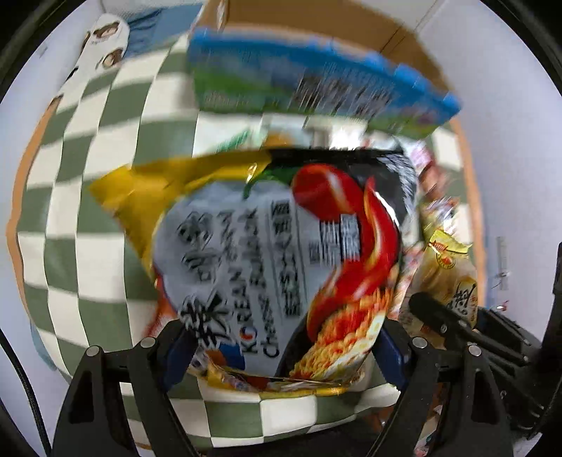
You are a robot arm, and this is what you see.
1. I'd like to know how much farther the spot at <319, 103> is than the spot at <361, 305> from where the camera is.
11.8 cm.
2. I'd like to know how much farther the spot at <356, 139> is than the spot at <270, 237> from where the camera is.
16.5 cm.
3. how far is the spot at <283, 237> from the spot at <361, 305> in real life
3.7 cm.
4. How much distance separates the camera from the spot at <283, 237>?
6.8 cm.
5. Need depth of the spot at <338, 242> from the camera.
6.7 cm.
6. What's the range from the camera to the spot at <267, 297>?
7.0 cm.
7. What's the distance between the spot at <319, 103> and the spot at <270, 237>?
18.7 cm.
